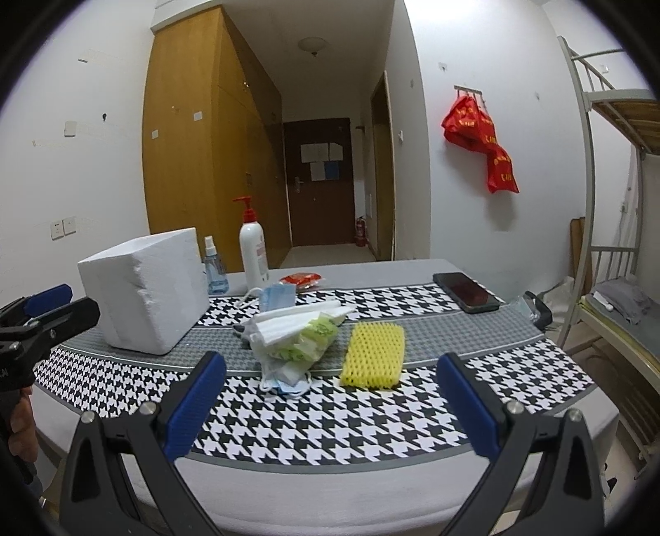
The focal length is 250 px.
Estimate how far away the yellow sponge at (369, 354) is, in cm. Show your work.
Physical size ≈ 6.9 cm
Opposite edges: (346, 351), (404, 359)
Size in the image = √((404 - 346)² + (359 - 351)²) = 59 px
Depth = focal length · physical size / size in the image = 250 · 6.9 / 59 = 29.2 cm
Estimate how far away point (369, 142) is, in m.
2.88
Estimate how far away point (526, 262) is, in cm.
141.1
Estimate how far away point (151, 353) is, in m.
0.31
